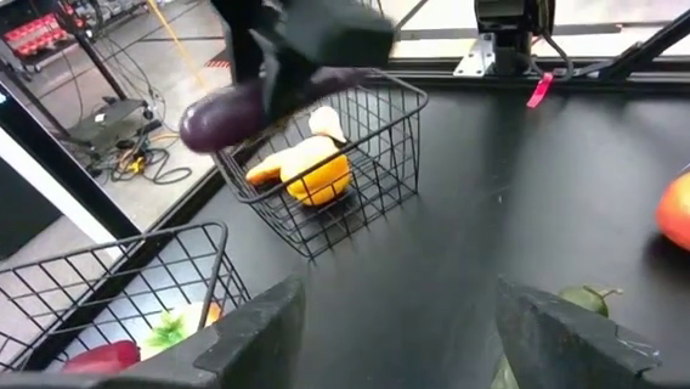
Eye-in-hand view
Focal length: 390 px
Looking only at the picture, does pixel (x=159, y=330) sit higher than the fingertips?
No.
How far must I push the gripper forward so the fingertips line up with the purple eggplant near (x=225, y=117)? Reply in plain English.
In the pointing direction, the distance still to close between the jaws and the purple eggplant near (x=225, y=117) is 19.1 cm.
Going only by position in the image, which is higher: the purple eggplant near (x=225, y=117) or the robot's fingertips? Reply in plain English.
In the image, the purple eggplant near (x=225, y=117) appears higher than the robot's fingertips.
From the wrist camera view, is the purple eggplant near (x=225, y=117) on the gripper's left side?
Yes
